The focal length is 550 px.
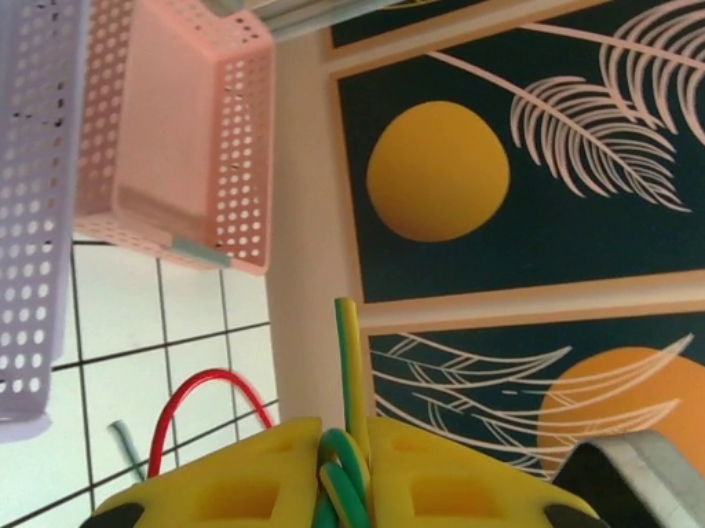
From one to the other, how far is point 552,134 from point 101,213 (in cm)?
49.3

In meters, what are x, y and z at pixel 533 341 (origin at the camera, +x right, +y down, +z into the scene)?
(0.211, 0.090, 0.644)

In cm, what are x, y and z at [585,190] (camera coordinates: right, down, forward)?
(26.3, -8.3, 61.9)

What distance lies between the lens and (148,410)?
1.644 ft

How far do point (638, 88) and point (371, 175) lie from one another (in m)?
0.323

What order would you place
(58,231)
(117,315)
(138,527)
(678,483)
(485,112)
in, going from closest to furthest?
(138,527), (678,483), (58,231), (117,315), (485,112)

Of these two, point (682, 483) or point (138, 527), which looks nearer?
point (138, 527)

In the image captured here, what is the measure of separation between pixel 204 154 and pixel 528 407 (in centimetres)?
47.6

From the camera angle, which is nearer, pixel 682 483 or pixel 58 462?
pixel 682 483

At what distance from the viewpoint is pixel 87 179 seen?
40.2 centimetres

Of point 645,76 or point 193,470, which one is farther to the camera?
point 645,76

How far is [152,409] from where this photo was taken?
50.7cm

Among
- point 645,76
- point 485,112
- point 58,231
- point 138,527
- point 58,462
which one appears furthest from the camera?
point 485,112

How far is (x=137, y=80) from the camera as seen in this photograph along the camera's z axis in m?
0.524

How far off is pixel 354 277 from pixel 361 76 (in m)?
0.270

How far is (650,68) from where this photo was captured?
1.936ft

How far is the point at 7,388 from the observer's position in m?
0.336

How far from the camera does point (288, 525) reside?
2.45 inches

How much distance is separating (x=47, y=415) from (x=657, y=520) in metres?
0.318

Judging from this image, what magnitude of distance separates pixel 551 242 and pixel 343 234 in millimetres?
263

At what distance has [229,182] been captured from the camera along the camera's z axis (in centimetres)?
60.7

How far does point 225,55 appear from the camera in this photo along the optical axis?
0.641 m

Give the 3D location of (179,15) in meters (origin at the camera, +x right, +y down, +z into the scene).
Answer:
(-0.187, -0.269, 0.572)
